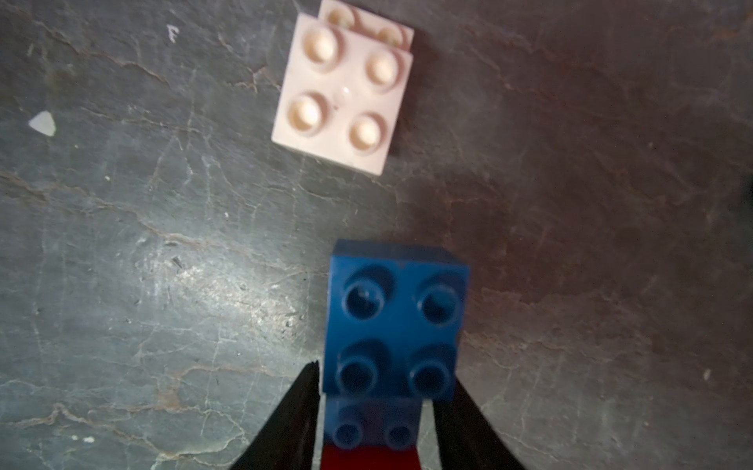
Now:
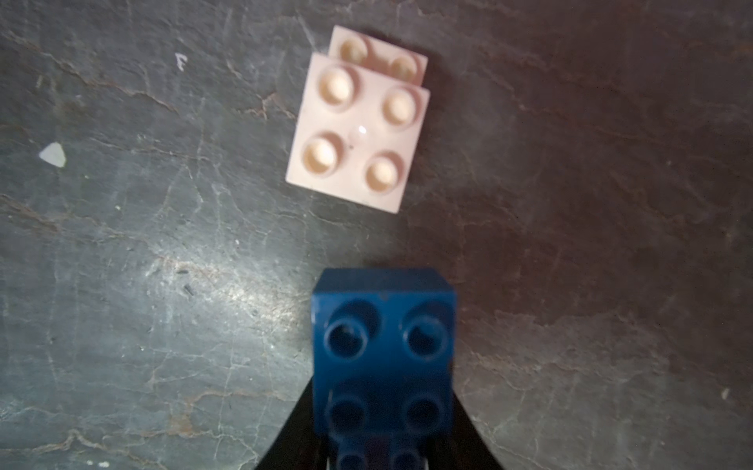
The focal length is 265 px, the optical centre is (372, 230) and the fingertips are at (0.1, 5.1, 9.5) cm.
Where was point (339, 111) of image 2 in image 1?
[324, 71]
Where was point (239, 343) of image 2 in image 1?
[227, 317]
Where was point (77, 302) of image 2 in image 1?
[64, 273]
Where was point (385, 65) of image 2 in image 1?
[372, 34]
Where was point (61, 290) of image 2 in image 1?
[48, 260]
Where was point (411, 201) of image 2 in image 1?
[399, 176]
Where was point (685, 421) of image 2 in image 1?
[668, 402]
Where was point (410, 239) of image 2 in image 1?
[397, 215]
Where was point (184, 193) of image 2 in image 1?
[174, 165]
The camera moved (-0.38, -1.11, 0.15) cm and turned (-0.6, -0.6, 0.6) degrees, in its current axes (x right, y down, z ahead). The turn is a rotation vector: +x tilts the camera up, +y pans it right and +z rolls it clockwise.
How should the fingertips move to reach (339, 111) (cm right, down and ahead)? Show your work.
Match in image 1: (324, 71)
Lens distortion: small
Corrected for the turn = (324, 71) rotated by (0.6, 0.6, -0.6) degrees = (325, 68)
Parallax in y = 68 - 111 = -43 px
Pixels from centre = 68 - 230 = -162 px
Depth = (focal length × move down - pixels from centre × move ahead) / parallax = (265 × (-1.11) - (-162) × 0.15) / (-43) = (-294.15 - (-24.3)) / (-43) = -269.85 / (-43) = 6.3 cm
Right of the camera ≈ -0.8 cm
Down from the camera ≈ -2.6 cm
From the fingertips = (right, down, depth) - fingertips = (-0.8, -2.6, 6.3) - (0.1, 5.1, 9.5) = (-0.9, -7.7, -3.2) cm
Between the fingers? no
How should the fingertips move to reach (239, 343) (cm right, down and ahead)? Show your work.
Match in image 1: (227, 317)
Lens distortion: small
Corrected for the turn = (227, 317) rotated by (0.6, 0.6, -0.6) degrees = (232, 315)
Parallax in y = 315 - 343 = -28 px
Pixels from centre = 315 - 230 = 85 px
Depth = (focal length × move down - pixels from centre × move ahead) / parallax = (265 × (-1.11) - 85 × 0.15) / (-28) = (-294.15 - 12.75) / (-28) = -306.9 / (-28) = 11.0 cm
Right of the camera ≈ -5.5 cm
Down from the camera ≈ 4.4 cm
From the fingertips = (right, down, depth) - fingertips = (-5.5, 4.4, 11.0) - (0.1, 5.1, 9.5) = (-5.6, -0.7, 1.5) cm
Between the fingers? no
